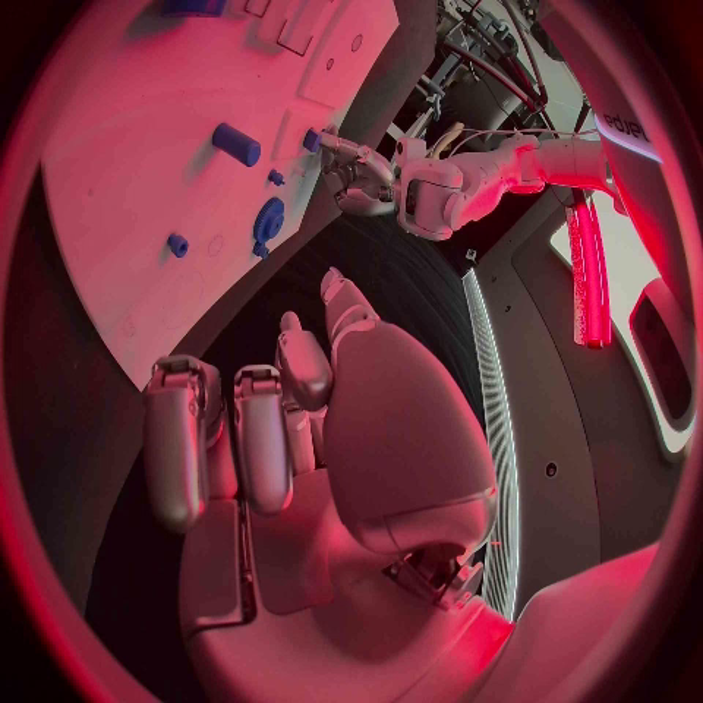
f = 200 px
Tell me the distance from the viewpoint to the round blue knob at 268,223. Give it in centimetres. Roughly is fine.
24 cm
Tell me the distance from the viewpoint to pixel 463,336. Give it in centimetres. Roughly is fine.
169 cm
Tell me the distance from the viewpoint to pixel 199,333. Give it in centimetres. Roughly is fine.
25 cm
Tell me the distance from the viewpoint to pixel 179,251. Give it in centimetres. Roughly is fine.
11 cm
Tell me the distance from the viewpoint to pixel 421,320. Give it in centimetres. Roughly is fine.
135 cm
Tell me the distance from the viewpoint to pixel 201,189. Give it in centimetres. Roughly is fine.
11 cm
